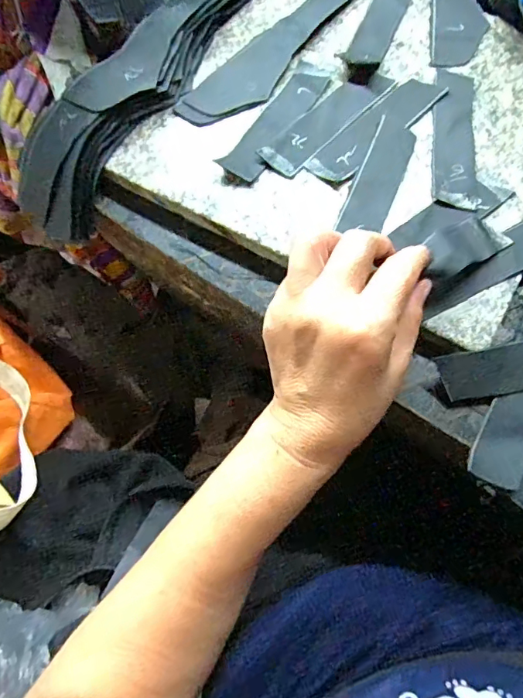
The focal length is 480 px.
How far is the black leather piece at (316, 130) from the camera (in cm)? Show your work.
Endpoints: (270, 169), (365, 86)
Real span ≈ 9.4 cm
Span in the image = √((365 - 270)² + (169 - 86)²) = 126 px
Depth = focal length · real span / span in the image = 480 · 9.4 / 126 = 35.8 cm
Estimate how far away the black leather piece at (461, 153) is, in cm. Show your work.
Endpoints: (438, 71), (489, 214)
Real span ≈ 10.9 cm
Span in the image = √((489 - 438)² + (214 - 71)²) = 152 px
Depth = focal length · real span / span in the image = 480 · 10.9 / 152 = 34.4 cm
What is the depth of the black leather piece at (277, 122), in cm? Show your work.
Endpoints: (322, 72), (228, 178)
Real span ≈ 10.5 cm
Span in the image = √((322 - 228)² + (178 - 72)²) = 142 px
Depth = focal length · real span / span in the image = 480 · 10.5 / 142 = 35.5 cm
